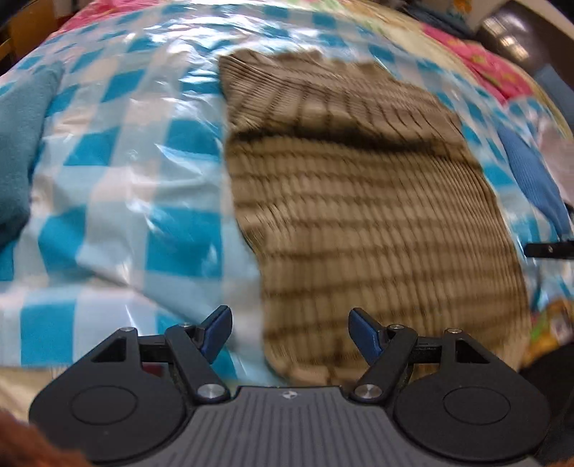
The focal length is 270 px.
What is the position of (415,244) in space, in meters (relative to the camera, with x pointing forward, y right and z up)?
(0.231, 0.119, 0.005)

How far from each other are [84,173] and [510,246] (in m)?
0.494

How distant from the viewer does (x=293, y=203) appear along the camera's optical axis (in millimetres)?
222

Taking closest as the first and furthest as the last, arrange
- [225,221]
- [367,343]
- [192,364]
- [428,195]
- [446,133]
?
[192,364], [367,343], [225,221], [428,195], [446,133]

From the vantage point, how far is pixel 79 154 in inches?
7.77

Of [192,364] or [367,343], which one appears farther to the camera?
[367,343]

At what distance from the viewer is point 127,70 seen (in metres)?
0.254

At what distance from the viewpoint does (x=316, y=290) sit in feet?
0.647

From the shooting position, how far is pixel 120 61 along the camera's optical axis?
25.7 cm

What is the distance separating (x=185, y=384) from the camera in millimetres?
64

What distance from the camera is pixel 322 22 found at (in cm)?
44.8

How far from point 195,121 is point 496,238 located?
38.3 centimetres

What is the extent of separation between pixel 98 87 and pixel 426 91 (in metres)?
0.527

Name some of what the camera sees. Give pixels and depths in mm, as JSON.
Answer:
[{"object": "checked plastic sheet", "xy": [107, 151], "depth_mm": 207}, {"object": "tan striped sweater", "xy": [358, 216], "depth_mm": 231}]

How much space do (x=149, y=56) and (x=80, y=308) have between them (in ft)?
1.129

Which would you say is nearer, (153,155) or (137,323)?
(137,323)

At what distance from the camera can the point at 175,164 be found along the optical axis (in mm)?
214

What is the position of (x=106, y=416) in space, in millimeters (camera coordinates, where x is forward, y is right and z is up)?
(42, -42, -38)
